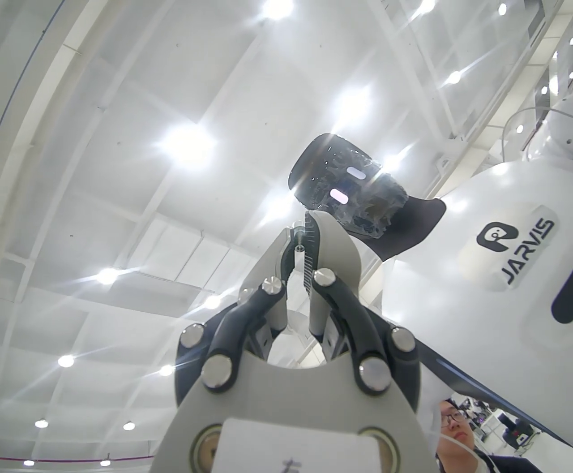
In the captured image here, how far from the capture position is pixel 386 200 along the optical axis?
14.34 inches

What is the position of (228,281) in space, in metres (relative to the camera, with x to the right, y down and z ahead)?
(-1.198, 0.983, 3.788)

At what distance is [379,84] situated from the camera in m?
3.02

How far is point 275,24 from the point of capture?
2.30 m

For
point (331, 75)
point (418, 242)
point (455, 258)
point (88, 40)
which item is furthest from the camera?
point (331, 75)

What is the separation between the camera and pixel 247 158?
2952 mm

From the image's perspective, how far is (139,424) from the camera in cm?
417.7

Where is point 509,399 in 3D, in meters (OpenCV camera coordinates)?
(0.211, 0.172, 0.192)

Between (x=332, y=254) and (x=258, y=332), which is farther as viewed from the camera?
(x=332, y=254)

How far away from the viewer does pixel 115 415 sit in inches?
150.91

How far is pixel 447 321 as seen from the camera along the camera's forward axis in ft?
0.75

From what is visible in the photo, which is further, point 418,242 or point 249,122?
point 249,122

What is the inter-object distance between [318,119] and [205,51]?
1.60m

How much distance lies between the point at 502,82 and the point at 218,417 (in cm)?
571.8

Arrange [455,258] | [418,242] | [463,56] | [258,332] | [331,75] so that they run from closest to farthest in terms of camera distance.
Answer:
[258,332] < [455,258] < [418,242] < [331,75] < [463,56]

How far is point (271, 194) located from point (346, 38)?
223.6 cm

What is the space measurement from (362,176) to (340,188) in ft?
0.14

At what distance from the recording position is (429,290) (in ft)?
0.84

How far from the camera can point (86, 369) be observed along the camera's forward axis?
316.7 centimetres

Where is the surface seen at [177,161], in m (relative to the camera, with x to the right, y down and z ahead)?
(-1.488, -0.818, 2.605)

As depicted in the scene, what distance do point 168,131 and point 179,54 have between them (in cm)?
80.7

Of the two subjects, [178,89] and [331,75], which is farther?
[331,75]

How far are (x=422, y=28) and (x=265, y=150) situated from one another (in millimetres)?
2689
